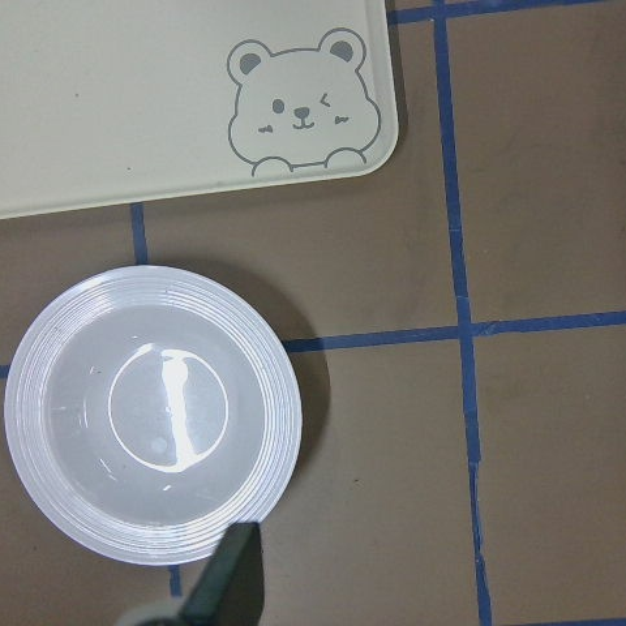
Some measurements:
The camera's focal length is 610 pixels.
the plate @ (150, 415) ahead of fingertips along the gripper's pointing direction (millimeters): 313
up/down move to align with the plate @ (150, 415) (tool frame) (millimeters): down by 58
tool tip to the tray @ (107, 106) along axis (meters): 0.33
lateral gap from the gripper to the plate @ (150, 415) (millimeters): left by 208
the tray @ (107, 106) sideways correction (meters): left by 0.24
